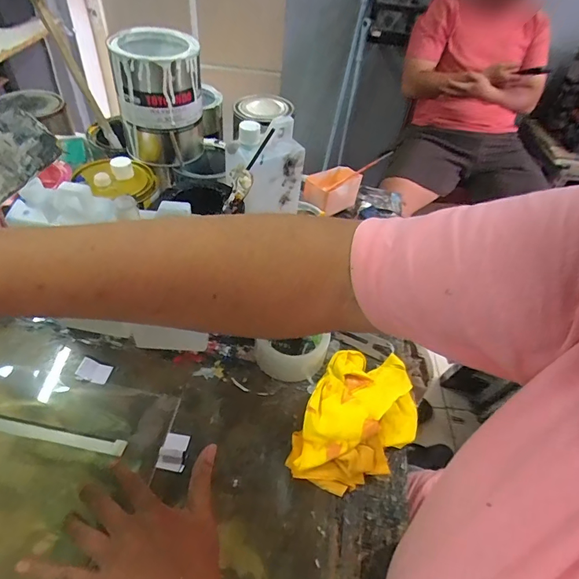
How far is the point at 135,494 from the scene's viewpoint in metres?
0.39

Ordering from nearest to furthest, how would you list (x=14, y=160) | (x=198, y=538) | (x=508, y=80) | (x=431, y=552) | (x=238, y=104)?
(x=14, y=160) → (x=431, y=552) → (x=198, y=538) → (x=238, y=104) → (x=508, y=80)

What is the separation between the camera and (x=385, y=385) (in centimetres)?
51.4

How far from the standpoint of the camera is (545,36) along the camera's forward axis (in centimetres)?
180.3

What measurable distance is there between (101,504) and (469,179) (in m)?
1.62

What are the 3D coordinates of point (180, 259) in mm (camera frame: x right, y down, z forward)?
(-60, -17, 223)

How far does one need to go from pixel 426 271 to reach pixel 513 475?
13.3 cm

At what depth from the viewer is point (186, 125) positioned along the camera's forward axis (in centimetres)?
53.2

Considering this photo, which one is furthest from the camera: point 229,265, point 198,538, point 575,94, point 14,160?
point 575,94

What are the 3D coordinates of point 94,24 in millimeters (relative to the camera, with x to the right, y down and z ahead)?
(-874, -1187, 1804)

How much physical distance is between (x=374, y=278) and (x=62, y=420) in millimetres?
526

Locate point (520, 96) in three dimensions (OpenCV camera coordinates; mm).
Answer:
(1010, -840, 1761)

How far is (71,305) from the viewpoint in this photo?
20.2 centimetres

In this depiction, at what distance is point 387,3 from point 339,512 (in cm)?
173.8

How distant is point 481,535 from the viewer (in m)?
0.25

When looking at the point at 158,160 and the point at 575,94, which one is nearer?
the point at 158,160

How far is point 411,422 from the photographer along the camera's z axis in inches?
19.87

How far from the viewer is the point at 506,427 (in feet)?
0.85

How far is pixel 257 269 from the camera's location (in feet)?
0.80

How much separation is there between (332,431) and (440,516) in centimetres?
16.1

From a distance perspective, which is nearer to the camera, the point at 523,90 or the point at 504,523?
the point at 504,523

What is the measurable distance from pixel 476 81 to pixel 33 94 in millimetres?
1520

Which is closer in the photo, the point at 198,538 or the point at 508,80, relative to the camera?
the point at 198,538
